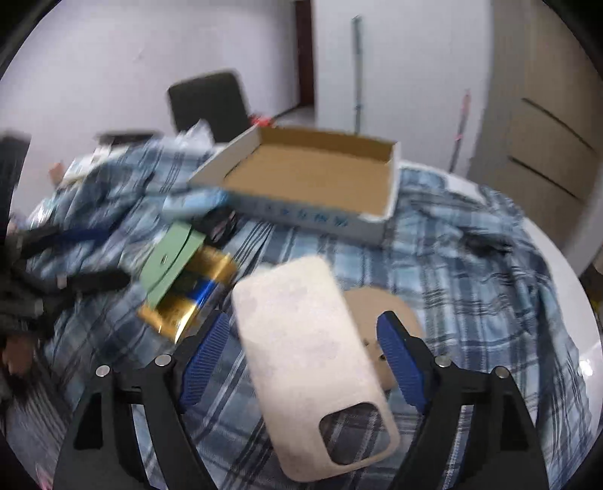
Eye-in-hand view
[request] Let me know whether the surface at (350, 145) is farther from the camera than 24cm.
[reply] Yes.
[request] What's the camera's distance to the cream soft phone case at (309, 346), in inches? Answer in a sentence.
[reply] Looking through the camera, the cream soft phone case at (309, 346) is about 4.9in away.
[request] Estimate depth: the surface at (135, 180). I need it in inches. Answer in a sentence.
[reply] The camera sees the surface at (135, 180) at a depth of 11.2in.
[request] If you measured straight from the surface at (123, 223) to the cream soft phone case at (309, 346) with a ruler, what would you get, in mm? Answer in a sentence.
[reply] Measured in 3D, the distance from the surface at (123, 223) to the cream soft phone case at (309, 346) is 326mm.
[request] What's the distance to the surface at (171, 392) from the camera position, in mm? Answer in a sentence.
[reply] Along the camera's viewing axis, the surface at (171, 392) is 56mm out.
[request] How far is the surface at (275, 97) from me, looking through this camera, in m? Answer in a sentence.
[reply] The distance from the camera to the surface at (275, 97) is 2.832m.
